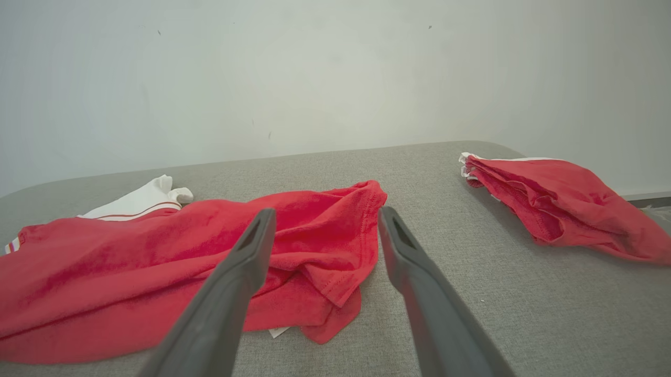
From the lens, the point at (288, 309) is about 182 mm away.
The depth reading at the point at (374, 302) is 206 mm.
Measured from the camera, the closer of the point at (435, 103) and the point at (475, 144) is the point at (475, 144).
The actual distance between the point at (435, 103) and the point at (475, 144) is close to 171 mm.
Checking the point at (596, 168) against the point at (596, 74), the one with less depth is the point at (596, 74).
